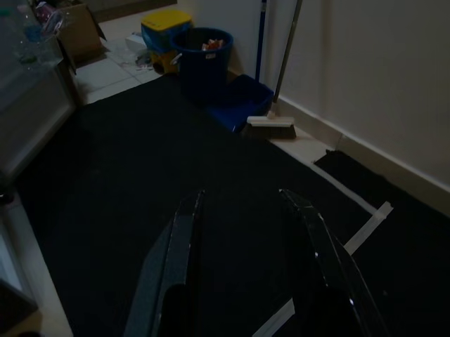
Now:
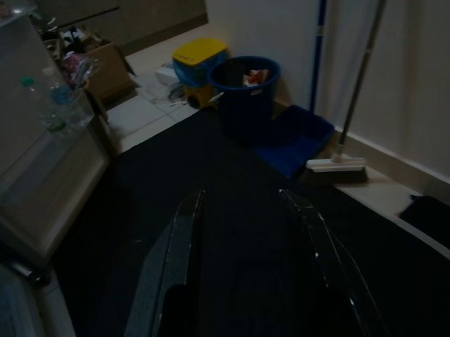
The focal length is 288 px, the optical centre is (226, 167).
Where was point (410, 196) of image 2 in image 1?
[326, 150]
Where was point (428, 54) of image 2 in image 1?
[337, 30]
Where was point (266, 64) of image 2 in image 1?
[222, 36]
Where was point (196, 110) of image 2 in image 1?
[160, 75]
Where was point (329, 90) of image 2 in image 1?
[270, 60]
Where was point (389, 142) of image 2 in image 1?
[313, 106]
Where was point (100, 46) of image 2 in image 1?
[72, 5]
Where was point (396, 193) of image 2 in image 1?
[316, 148]
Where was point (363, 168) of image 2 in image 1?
[291, 126]
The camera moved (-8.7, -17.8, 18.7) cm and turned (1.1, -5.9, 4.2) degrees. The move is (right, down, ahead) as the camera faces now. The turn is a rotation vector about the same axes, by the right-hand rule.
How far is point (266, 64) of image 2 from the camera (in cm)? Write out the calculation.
Match in image 1: (222, 36)
Lens distortion: small
Without the rotation = (222, 36) rotated by (-1.1, 5.9, -4.2) degrees = (242, 42)
Shift in x = 242 - 266 = -24 px
Pixels from centre = 242 - 226 = 16 px
Depth = (focal length * move right - pixels from centre * move ahead) / shift = (288 * (-8.7) - 16 * 18.7) / (-24) = (-2505.6 - 299.2) / (-24) = -2804.8 / (-24) = 116.9 cm
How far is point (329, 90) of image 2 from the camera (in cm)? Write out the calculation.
Match in image 1: (270, 60)
Lens distortion: small
Without the rotation = (270, 60) rotated by (-1.1, 5.9, -4.2) degrees = (293, 60)
Shift in x = 293 - 329 = -36 px
Pixels from centre = 293 - 226 = 67 px
Depth = (focal length * move right - pixels from centre * move ahead) / shift = (288 * (-8.7) - 67 * 18.7) / (-36) = (-2505.6 - 1252.9) / (-36) = -3758.5 / (-36) = 104.4 cm
